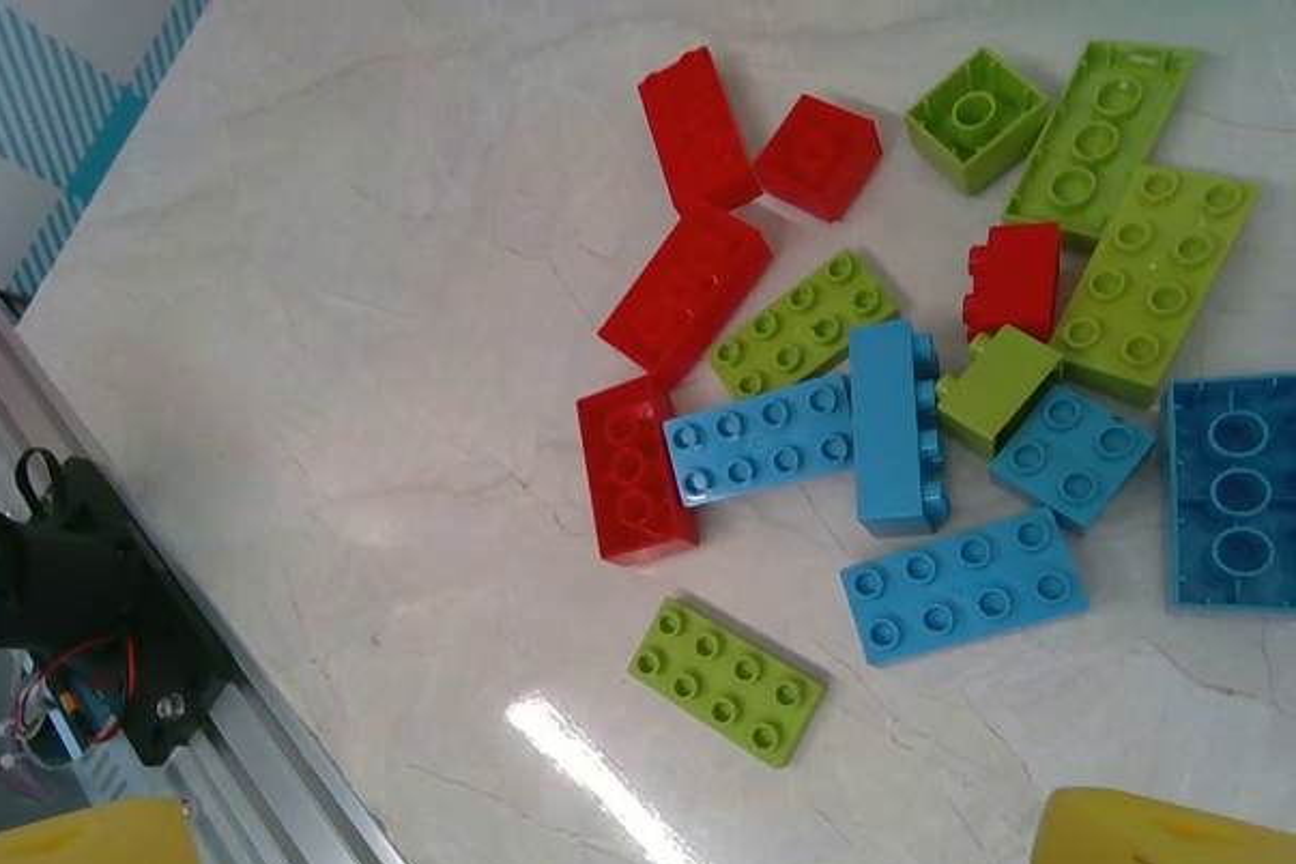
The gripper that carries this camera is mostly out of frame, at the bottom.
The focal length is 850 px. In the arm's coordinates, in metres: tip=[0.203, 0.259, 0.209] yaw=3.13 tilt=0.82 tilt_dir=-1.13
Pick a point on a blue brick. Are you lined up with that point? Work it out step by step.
Blue brick: pixel (1232, 491)
Going straight down, the gripper lands at: (878, 770)
Error right in the image: about 0.101 m
Error up in the image: about 0.073 m
Image right, in the arm's axes = (cos(yaw), sin(yaw)) = (cos(3.13), sin(3.13)) = (-1.000, 0.012)
Image up, in the arm's axes = (-sin(yaw), cos(yaw)) = (-0.012, -1.000)
Move = error right * image right + error up * image up = 0.101 * (-1.000, 0.012) + 0.073 * (-0.012, -1.000) = (-0.102, -0.072) m
Goal = tip + move = (0.203, 0.259) + (-0.102, -0.072) = (0.101, 0.187) m
Distance to move = sqrt((-0.102)^2 + (-0.072)^2) = 0.125 m
Lined up (within 0.02 m)? 0.125 >= 0.02, so no
